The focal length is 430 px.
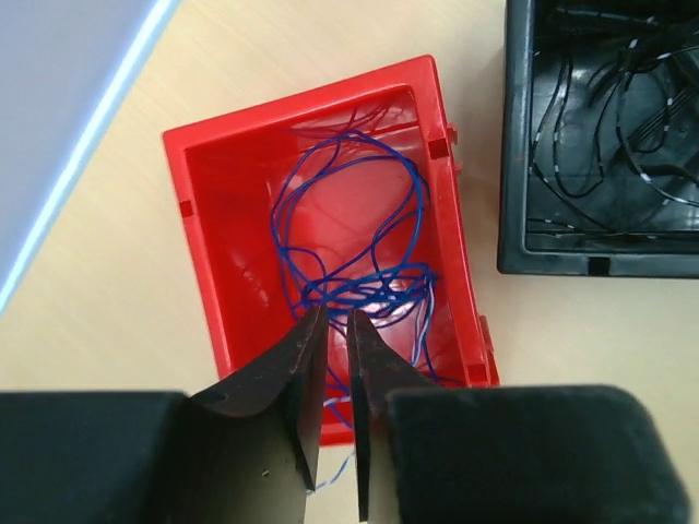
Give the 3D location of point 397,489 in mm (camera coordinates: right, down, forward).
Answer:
(3, 16, 30)

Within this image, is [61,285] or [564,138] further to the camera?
[61,285]

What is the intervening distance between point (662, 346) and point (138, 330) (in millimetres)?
319

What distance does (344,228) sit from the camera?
0.811ft

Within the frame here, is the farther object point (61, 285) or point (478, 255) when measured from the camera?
point (61, 285)

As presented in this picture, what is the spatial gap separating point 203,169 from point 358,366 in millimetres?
138

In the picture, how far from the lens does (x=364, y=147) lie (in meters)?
0.238

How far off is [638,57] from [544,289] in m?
0.117

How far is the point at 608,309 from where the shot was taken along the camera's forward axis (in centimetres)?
22.0

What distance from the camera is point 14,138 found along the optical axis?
0.241 m

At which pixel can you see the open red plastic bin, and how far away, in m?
(201,251), 0.188 m

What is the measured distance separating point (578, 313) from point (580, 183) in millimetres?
67

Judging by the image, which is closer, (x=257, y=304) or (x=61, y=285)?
(x=257, y=304)

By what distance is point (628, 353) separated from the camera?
221 millimetres

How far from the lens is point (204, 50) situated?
253mm

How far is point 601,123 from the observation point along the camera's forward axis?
0.688 feet

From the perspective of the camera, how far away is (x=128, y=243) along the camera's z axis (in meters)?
0.288

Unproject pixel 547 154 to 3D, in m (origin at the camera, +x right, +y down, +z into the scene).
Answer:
(0.100, -0.058, 0.217)
